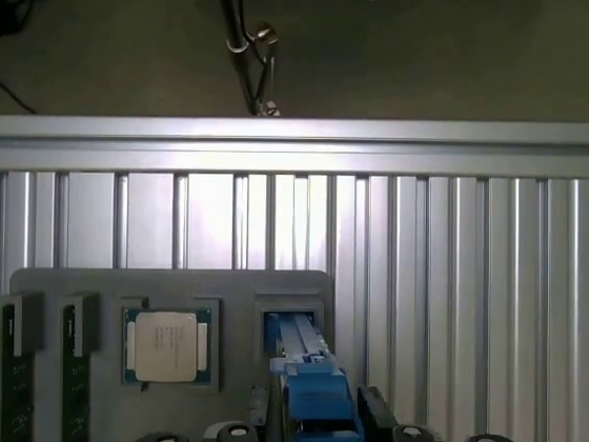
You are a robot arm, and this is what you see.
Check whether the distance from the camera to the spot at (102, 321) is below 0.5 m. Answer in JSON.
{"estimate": true}

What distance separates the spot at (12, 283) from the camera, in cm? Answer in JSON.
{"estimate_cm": 25.5}

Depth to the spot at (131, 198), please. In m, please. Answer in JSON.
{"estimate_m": 0.269}

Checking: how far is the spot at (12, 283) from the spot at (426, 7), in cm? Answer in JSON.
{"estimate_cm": 121.5}

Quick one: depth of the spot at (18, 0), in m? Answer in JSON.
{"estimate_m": 1.093}

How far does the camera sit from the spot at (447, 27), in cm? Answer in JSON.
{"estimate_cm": 115.0}

